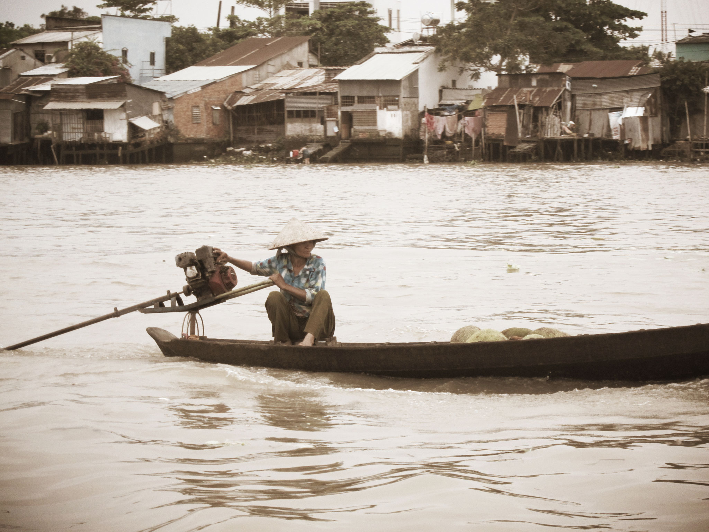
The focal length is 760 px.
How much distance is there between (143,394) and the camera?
15.3ft

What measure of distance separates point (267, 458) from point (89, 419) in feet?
4.01

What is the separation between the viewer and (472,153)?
33812mm

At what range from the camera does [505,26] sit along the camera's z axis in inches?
1266

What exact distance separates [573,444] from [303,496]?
125cm

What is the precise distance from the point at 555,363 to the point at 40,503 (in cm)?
272

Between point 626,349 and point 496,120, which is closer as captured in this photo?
point 626,349

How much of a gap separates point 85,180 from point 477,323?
71.3 feet

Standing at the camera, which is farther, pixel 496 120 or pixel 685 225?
pixel 496 120

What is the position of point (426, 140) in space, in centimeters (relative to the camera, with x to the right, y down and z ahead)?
(323, -564, 3403)

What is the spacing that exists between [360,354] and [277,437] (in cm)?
105

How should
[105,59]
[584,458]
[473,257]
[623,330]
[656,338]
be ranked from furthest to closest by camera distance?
1. [105,59]
2. [473,257]
3. [623,330]
4. [656,338]
5. [584,458]

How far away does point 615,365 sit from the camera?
423 centimetres

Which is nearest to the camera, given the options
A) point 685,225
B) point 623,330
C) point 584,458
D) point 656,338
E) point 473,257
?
point 584,458

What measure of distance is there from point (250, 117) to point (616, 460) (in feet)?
120

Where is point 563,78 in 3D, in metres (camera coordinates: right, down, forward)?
(8.57, -7.68, 31.11)

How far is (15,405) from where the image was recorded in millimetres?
4344

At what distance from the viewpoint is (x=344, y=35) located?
4038 centimetres

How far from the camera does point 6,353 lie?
598 cm

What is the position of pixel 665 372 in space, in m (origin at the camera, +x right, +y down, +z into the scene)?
(1.71, 0.59, 4.19)

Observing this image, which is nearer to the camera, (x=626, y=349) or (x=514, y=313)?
(x=626, y=349)

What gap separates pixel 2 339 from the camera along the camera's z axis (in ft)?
21.2

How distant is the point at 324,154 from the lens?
117ft
